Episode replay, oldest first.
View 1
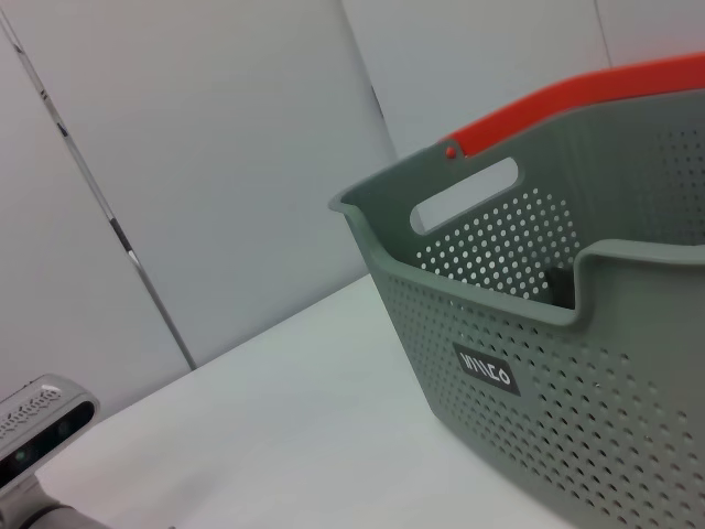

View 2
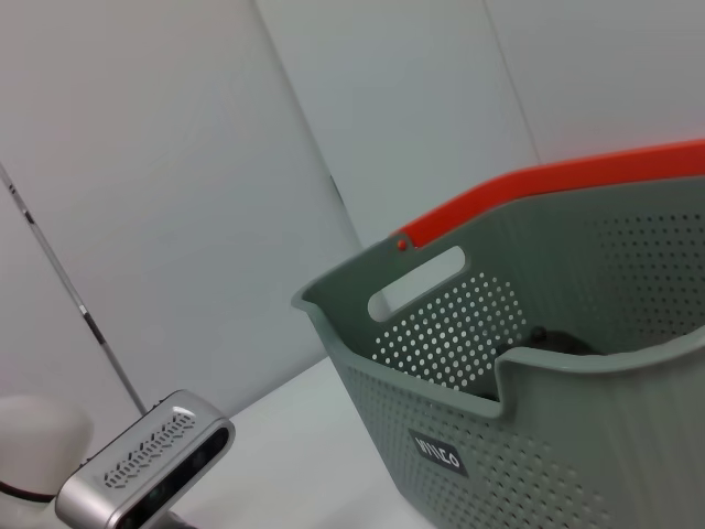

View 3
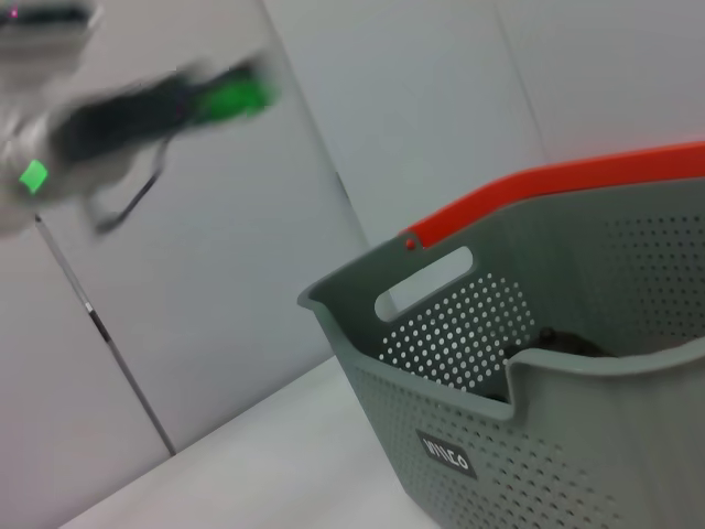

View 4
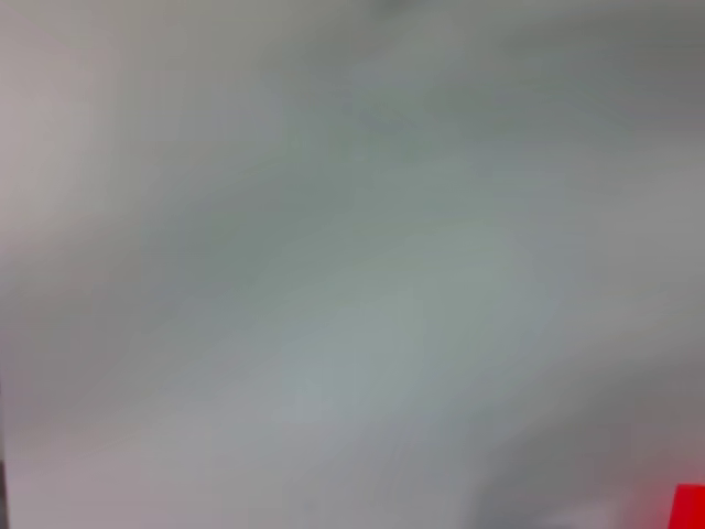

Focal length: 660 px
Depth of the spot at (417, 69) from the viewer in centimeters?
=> 25.7 centimeters
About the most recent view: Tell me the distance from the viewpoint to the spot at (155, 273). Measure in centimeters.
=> 25.1 centimeters
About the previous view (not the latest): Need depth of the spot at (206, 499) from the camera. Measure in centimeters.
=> 72.1 centimeters
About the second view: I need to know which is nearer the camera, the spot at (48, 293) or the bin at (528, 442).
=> The bin at (528, 442)
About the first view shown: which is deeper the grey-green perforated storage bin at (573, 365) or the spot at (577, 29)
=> The spot at (577, 29)
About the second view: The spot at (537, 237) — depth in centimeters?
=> 60.9 centimeters
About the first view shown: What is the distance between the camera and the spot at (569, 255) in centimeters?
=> 59.5 centimeters
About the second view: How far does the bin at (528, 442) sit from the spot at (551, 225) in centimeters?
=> 31.7 centimeters
